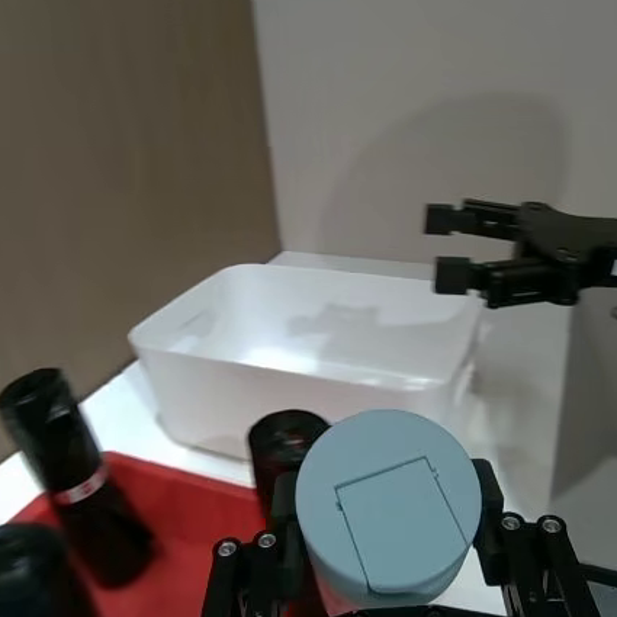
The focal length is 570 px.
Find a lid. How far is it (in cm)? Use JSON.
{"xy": [389, 505], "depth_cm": 15.5}
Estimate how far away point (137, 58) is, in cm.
64.7
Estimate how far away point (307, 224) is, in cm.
97.8
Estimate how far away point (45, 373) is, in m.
0.36
